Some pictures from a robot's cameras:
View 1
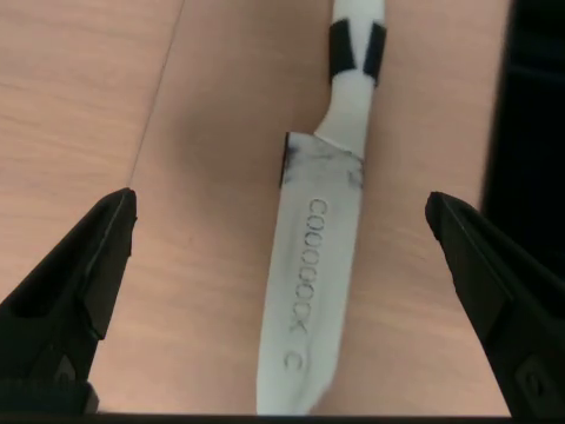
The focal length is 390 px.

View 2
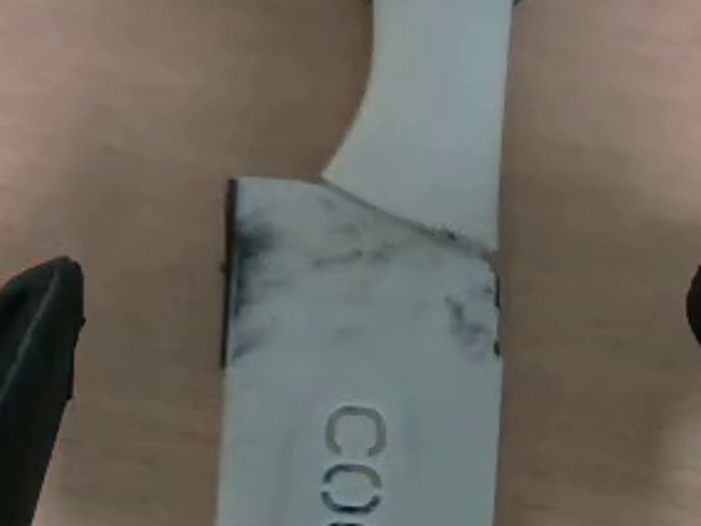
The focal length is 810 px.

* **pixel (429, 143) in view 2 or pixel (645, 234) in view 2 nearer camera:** Pixel (429, 143) in view 2.
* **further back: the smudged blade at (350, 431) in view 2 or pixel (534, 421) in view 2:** Pixel (534, 421) in view 2.
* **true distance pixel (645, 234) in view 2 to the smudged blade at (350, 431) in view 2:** 74 millimetres.
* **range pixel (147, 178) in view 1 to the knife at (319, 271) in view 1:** 114 millimetres.
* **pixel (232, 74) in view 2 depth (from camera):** 159 millimetres.
